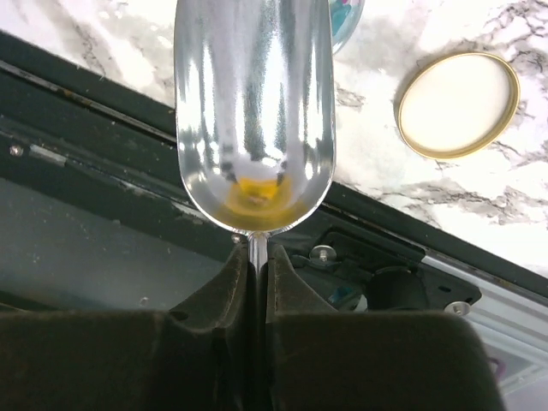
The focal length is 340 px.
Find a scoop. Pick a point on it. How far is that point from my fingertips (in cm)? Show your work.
Where the fingertips would meet: pixel (262, 251), depth ≈ 14.9 cm
Scoop: pixel (255, 100), depth ≈ 11.2 cm
Forward = object depth − fingertip depth = 11.2 − 14.9 = -3.7 cm
Right of the fingertips ≈ -0.1 cm
Down from the fingertips ≈ -5.5 cm
Straight-line distance = √(forward² + right² + down²) = √((-3.7)² + (-0.1)² + (-5.5)²) = 6.6 cm
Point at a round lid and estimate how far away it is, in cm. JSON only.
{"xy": [459, 103], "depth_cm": 26.4}
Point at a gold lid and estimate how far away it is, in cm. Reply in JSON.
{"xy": [440, 154], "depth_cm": 28.9}
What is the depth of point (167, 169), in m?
0.336
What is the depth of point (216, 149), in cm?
11.7
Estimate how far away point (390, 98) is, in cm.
26.9
